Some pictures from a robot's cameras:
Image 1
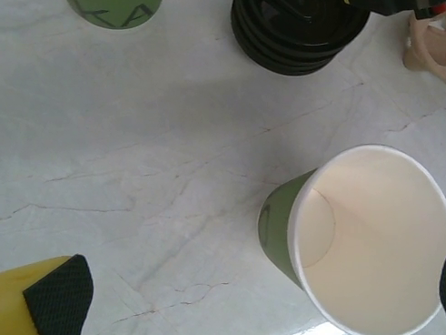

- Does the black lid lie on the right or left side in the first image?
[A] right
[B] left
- [A] right
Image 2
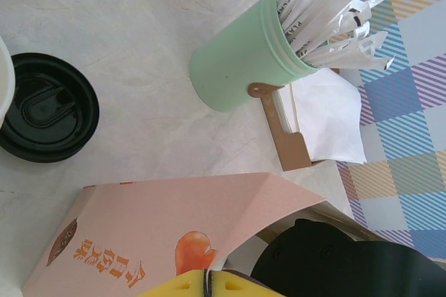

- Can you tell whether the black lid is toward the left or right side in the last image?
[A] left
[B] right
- [A] left
